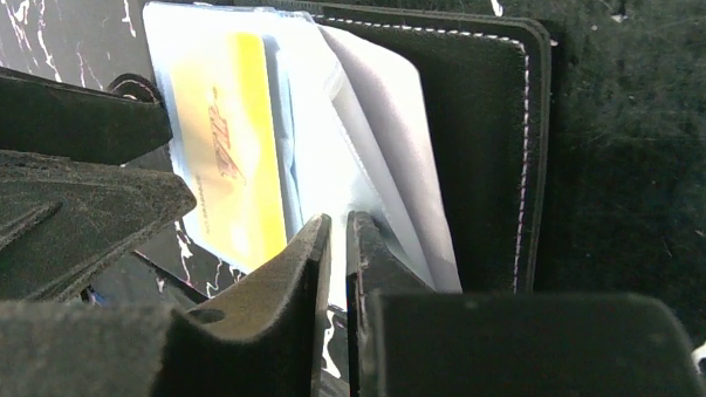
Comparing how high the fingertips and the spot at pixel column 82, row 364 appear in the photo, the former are higher.
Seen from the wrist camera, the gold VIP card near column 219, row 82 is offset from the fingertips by 3.7 centimetres to the left.
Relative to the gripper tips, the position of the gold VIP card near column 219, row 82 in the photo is higher.
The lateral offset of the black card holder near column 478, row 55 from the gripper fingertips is 3.3 centimetres to the right.
